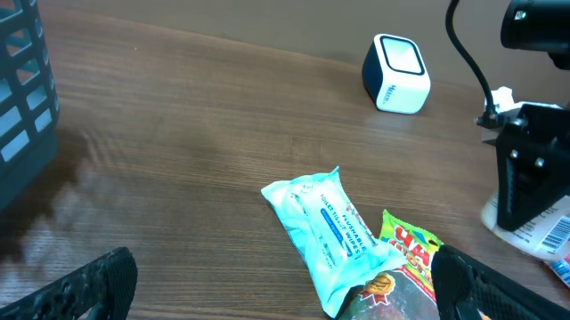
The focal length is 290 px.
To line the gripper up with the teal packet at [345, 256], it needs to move five centimetres to the right.
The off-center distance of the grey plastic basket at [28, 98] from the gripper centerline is nineteen centimetres to the left.
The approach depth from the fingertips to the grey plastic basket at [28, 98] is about fourteen centimetres.
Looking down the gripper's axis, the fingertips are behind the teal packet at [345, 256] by ten centimetres.
